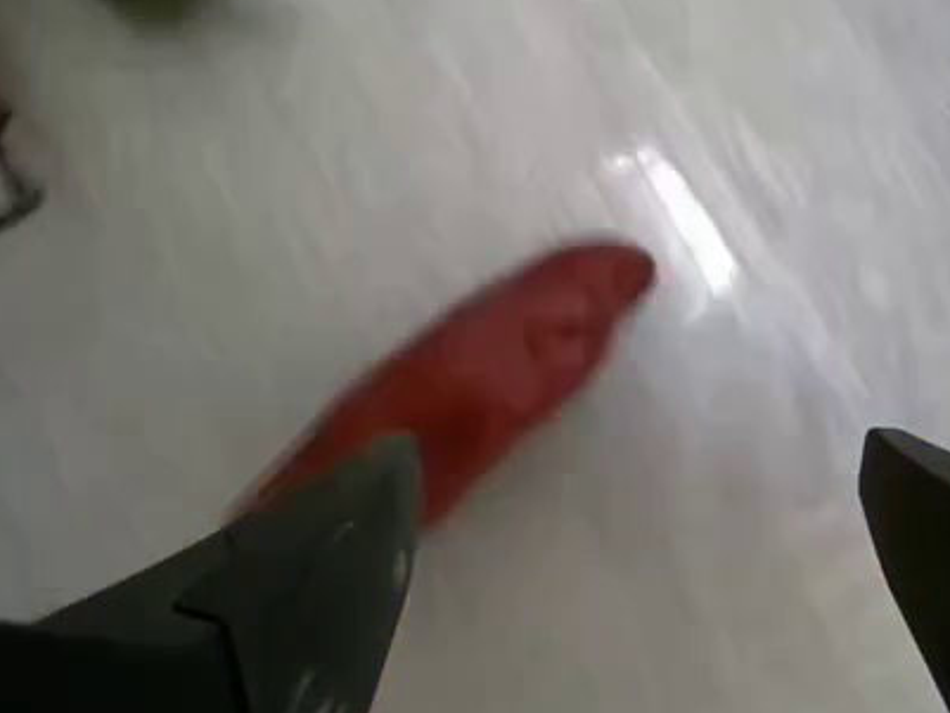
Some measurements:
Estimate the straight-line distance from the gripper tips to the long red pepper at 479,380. About 81 millimetres
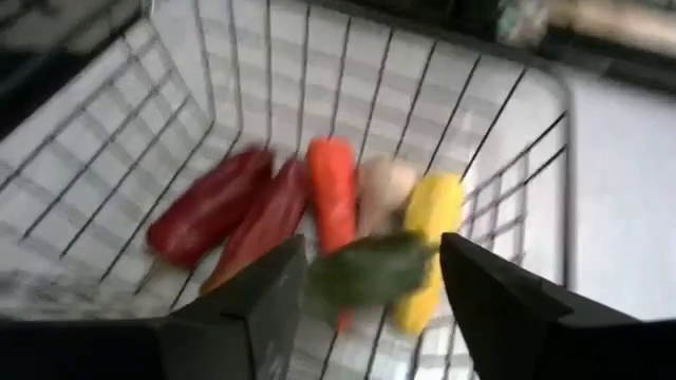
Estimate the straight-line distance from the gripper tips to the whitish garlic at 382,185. About 157 millimetres
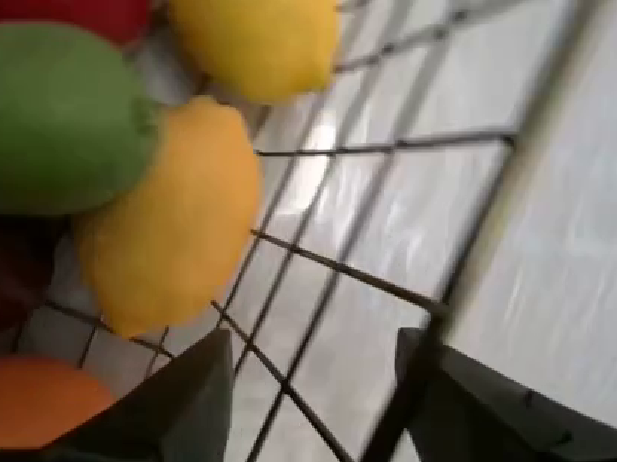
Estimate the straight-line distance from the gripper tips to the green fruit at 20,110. About 83 millimetres
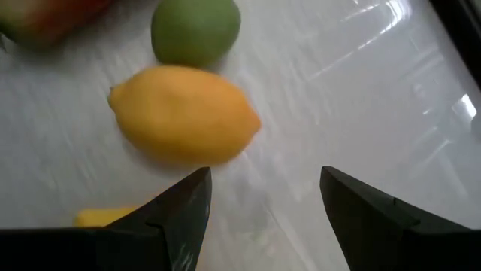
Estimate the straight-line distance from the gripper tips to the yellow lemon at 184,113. About 51 millimetres
